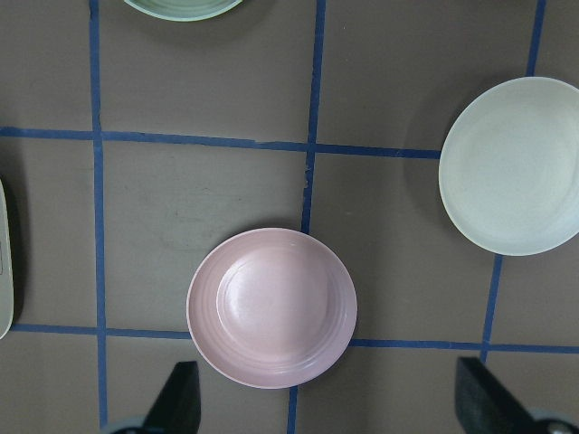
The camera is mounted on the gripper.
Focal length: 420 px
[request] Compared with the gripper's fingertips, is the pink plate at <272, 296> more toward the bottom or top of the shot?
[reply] top
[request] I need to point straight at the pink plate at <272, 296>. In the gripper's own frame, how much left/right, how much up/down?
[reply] left 37 millimeters, down 77 millimeters
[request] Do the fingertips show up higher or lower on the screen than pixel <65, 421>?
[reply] higher
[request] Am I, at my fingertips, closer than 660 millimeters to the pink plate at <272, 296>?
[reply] yep
